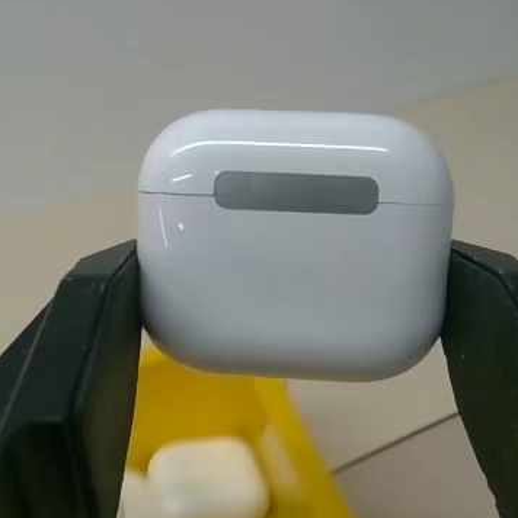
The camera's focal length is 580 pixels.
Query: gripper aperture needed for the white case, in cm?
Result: 4.8 cm
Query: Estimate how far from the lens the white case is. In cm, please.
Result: 8.7 cm
